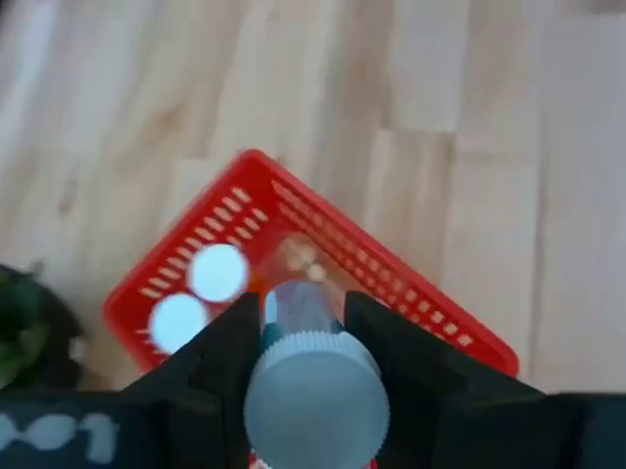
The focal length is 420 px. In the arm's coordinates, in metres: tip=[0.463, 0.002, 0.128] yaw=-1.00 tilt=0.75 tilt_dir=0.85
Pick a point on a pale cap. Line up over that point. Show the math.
Pale cap: at (314, 394)
Going straight down, the gripper lands at: (308, 312)
Gap right in the image ≈ 0.006 m
Gap up in the image ≈ -0.020 m
Image right, in the arm's axes = (cos(yaw), sin(yaw)) = (cos(-1.00), sin(-1.00)) = (0.540, -0.841)
Image up, in the arm's axes = (-sin(yaw), cos(yaw)) = (0.841, 0.540)
Move = gap right × image right + gap up × image up = 0.006 × (0.540, -0.841) + (-0.020) × (0.841, 0.540) = (-0.014, -0.016) m
Goal = tip + move = (0.463, 0.002) + (-0.014, -0.016) = (0.449, -0.014) m
Length of the move = √((-0.014)² + (-0.016)²) = 0.021 m
Lined up before the move (within 0.02 m)? 0.021 ≥ 0.02, so no
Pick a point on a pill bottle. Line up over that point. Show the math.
Pill bottle: at (303, 313)
Going straight down, the gripper lands at: (308, 312)
Gap right in the image ≈ 0.002 m
Gap up in the image ≈ -0.005 m
Image right, in the arm's axes = (cos(yaw), sin(yaw)) = (cos(-1.00), sin(-1.00)) = (0.540, -0.841)
Image up, in the arm's axes = (-sin(yaw), cos(yaw)) = (0.841, 0.540)
Move = gap right × image right + gap up × image up = 0.002 × (0.540, -0.841) + (-0.005) × (0.841, 0.540) = (-0.003, -0.004) m
Goal = tip + move = (0.463, 0.002) + (-0.003, -0.004) = (0.460, -0.002) m
Length of the move = √((-0.003)² + (-0.004)²) = 0.005 m
Lined up before the move (within 0.02 m)? 0.005 < 0.02, so yes
